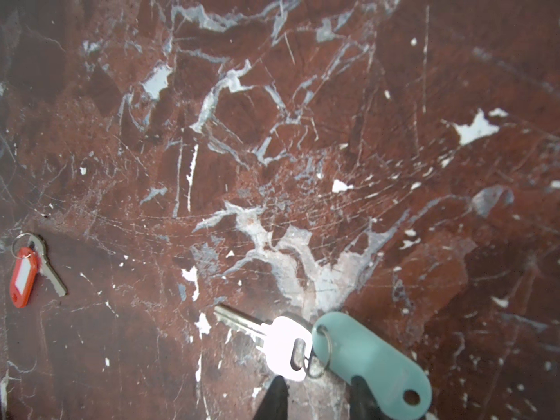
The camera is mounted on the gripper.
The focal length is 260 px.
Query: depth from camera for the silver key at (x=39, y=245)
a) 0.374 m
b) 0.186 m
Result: b
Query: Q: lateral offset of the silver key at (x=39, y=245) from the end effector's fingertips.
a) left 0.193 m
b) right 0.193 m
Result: a
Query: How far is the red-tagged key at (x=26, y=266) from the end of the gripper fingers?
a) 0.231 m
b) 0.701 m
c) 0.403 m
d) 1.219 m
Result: a
